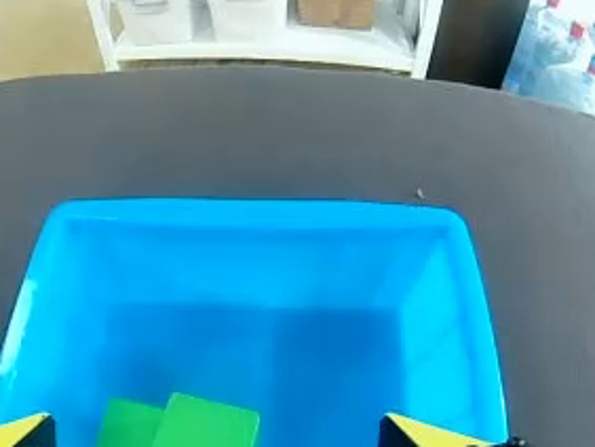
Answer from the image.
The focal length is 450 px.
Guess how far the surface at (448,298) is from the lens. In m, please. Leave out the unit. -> 0.167
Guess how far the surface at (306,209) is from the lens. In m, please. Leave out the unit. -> 0.170
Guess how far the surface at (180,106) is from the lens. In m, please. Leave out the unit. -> 0.319
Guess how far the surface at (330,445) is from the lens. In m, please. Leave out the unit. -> 0.178
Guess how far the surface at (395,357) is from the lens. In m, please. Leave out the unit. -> 0.202
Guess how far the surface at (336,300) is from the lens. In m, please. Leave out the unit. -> 0.207
